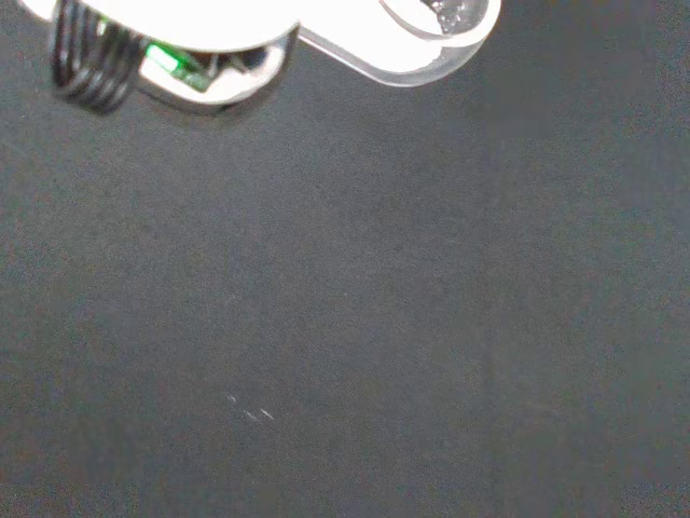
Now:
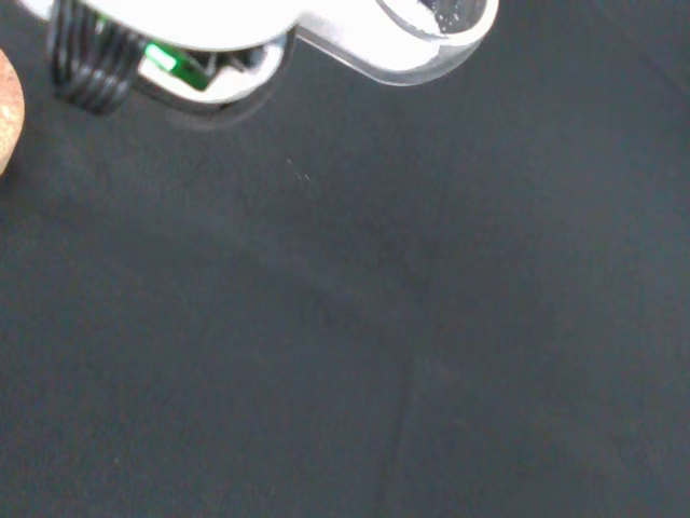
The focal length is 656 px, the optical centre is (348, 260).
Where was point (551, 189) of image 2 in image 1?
[649, 278]
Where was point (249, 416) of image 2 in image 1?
out of view
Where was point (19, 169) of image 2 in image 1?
out of view
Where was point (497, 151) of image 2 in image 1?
[551, 256]
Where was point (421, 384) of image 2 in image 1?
out of view
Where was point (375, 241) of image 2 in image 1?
[392, 479]
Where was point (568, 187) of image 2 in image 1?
[674, 263]
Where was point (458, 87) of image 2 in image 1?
[469, 189]
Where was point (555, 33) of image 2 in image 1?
[592, 59]
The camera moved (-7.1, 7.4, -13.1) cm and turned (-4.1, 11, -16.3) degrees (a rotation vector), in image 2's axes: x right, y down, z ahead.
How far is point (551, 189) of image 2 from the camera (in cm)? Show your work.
In image 1: (649, 278)
Lens distortion: small
With the camera's turn undone = (649, 278) rotated by (4.1, -11, 16.3) degrees = (499, 293)
Disparity in y = 293 − 189 = 104 px
Pixels from centre = 293 − 260 = 33 px
Depth = (focal length × move down − pixels from centre × move ahead) ÷ disparity = (656 × 7.4 − 33 × (-13.1)) ÷ 104 = (4854.4 − (-432.3)) ÷ 104 = 5286.7 ÷ 104 = 50.8 cm
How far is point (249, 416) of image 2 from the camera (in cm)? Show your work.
In image 1: out of view, so can't triangulate
Depth ≈ 31.6 cm
